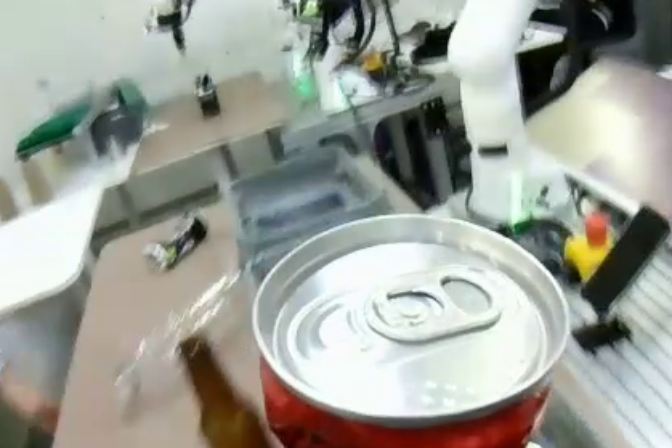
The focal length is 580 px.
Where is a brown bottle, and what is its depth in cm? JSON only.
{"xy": [234, 432], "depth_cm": 45.8}
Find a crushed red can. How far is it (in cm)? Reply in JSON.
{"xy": [412, 333], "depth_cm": 8.9}
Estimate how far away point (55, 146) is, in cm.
195.6
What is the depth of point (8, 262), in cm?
125.1
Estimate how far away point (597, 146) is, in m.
1.040
